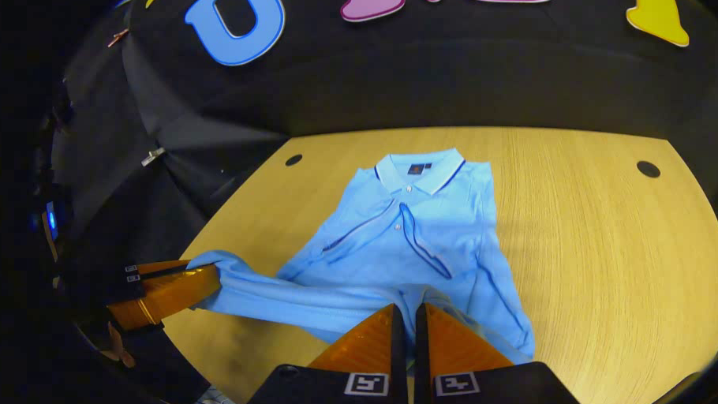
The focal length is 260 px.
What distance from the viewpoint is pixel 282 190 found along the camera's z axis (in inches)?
23.79

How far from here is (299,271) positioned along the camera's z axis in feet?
1.23

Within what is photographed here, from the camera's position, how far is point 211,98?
0.59 metres

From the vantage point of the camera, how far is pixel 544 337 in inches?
7.06

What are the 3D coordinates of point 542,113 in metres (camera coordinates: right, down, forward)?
(0.373, -0.213, 0.395)

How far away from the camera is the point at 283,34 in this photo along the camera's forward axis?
0.41 meters

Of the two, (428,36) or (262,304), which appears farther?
(428,36)

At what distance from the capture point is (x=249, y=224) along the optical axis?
543 millimetres

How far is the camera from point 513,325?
0.21 metres

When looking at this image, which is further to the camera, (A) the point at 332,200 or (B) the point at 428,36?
(A) the point at 332,200

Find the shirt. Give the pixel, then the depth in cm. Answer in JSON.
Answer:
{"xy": [413, 236], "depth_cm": 34.8}

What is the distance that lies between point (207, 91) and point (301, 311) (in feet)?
2.34

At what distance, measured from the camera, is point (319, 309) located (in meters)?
0.17

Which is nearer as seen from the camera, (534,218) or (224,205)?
(534,218)

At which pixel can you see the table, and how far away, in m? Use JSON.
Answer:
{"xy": [611, 259], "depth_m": 0.193}

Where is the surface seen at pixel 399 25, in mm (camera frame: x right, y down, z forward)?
(53, -350, 339)

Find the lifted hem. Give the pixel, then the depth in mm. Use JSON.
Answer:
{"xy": [294, 299], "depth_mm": 172}

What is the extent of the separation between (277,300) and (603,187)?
486 mm

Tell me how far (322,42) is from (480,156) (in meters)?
0.42

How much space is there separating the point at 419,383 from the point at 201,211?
1.15 m
